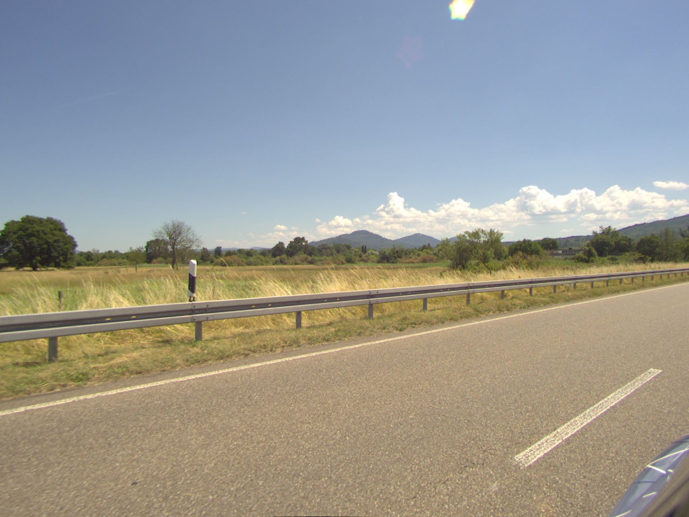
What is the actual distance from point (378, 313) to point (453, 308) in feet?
7.45

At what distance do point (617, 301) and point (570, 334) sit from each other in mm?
7435

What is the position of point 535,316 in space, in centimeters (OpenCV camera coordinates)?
(461, 135, 1071)

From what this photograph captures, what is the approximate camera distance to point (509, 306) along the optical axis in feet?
39.3

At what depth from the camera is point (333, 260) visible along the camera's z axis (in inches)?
460

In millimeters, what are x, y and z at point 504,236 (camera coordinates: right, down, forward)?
(19865, -2667, 54621)

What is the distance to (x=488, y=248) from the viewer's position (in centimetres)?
5757

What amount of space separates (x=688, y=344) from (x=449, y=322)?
13.0 ft

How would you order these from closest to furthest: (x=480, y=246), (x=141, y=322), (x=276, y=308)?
1. (x=141, y=322)
2. (x=276, y=308)
3. (x=480, y=246)

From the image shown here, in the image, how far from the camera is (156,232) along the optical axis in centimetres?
7608

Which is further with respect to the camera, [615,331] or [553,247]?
[553,247]

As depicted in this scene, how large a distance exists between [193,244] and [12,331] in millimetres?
76232

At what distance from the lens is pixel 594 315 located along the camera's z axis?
10.9m

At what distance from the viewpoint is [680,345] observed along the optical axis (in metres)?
7.43

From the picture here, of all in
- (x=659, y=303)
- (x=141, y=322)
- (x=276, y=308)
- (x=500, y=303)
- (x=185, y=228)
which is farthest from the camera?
(x=185, y=228)

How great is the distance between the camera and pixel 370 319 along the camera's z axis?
9.02 meters

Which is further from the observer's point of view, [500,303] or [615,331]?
[500,303]

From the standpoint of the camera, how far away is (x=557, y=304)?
43.5 feet

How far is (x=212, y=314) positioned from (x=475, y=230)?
52014 millimetres

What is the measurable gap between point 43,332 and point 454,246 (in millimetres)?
56450

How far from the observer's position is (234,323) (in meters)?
8.90

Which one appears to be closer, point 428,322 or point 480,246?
point 428,322

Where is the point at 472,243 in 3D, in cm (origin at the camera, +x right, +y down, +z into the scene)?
(1597, -184, 5495)
